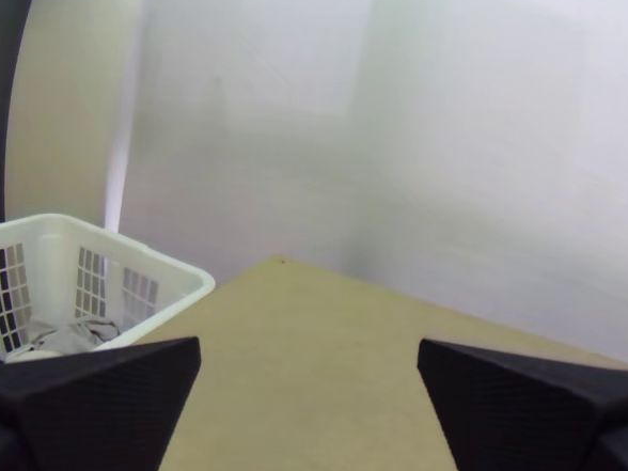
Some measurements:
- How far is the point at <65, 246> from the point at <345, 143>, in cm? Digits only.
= 54.0
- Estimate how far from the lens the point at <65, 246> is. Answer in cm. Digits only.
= 56.7
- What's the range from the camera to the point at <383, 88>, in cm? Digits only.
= 58.0
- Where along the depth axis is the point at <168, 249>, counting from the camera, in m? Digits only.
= 0.747
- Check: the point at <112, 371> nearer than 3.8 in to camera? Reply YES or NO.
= YES
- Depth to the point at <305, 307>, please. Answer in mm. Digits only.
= 456
